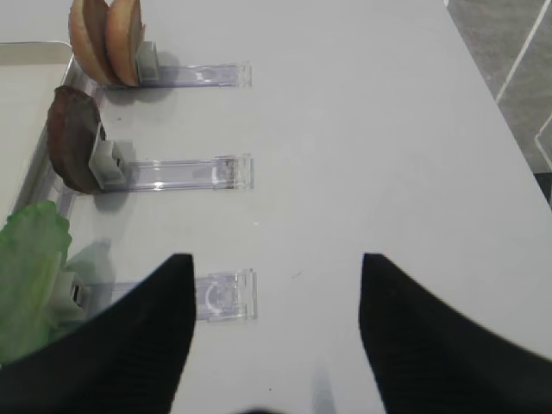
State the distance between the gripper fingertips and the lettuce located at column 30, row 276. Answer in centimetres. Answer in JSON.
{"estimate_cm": 21.3}
